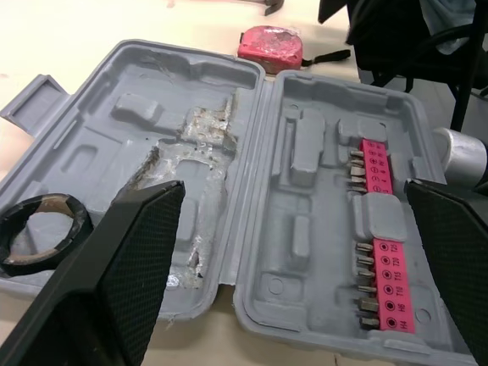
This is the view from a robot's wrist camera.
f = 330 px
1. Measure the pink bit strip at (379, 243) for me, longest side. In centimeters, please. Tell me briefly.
Approximately 4.6 cm.
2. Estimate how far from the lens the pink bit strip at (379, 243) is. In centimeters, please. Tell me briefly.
Around 17.9 cm.
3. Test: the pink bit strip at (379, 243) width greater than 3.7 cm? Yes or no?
No.
